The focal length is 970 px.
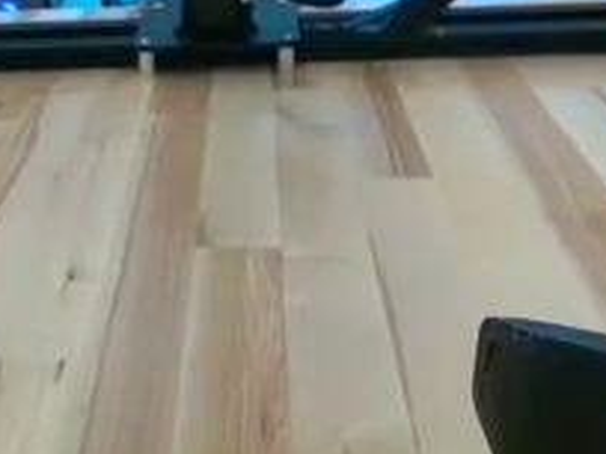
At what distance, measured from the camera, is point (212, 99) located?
0.696 meters

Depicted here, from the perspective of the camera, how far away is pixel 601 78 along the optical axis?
29.05 inches

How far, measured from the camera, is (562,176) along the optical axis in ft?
1.908

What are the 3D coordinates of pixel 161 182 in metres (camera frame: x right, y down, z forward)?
(-0.085, -0.026, 0.563)

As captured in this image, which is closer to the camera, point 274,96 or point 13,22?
point 274,96

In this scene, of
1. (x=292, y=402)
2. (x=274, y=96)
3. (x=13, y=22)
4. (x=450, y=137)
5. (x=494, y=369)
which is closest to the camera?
(x=494, y=369)

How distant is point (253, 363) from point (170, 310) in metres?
0.057

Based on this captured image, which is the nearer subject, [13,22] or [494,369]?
[494,369]

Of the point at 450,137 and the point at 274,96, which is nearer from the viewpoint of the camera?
the point at 450,137

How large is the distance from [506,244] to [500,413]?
40.7 centimetres

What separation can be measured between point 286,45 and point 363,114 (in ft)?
0.372

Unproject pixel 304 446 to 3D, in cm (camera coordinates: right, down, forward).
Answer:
(-0.1, 8.1, 36.3)

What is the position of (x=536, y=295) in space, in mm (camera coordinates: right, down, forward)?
(103, 31, 465)

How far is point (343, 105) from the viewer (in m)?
0.684

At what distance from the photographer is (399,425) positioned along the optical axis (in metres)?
0.376

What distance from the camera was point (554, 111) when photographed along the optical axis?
2.215ft

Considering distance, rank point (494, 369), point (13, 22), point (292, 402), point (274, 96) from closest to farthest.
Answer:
1. point (494, 369)
2. point (292, 402)
3. point (274, 96)
4. point (13, 22)

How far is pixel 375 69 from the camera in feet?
2.463

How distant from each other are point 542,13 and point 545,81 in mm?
119

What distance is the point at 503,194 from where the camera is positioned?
1.835ft

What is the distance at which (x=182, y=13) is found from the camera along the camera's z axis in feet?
2.422

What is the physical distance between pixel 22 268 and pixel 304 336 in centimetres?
15.1

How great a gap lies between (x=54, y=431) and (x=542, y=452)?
29.5 centimetres
